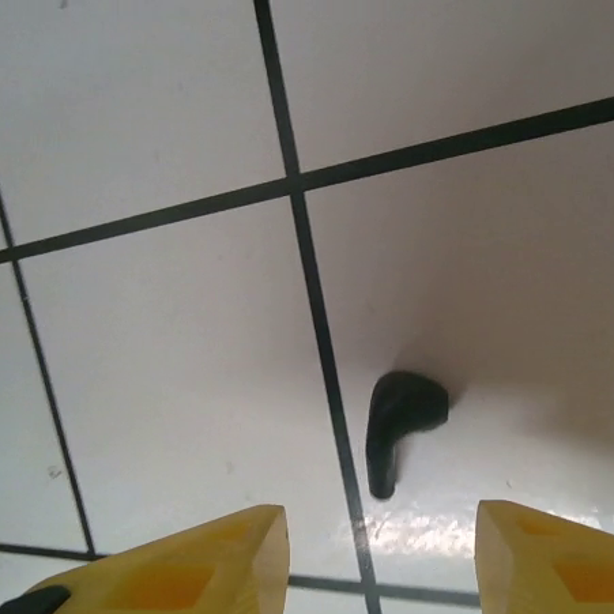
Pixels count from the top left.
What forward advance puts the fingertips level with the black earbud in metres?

0.029 meters

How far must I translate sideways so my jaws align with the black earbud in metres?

0.005 meters to the right

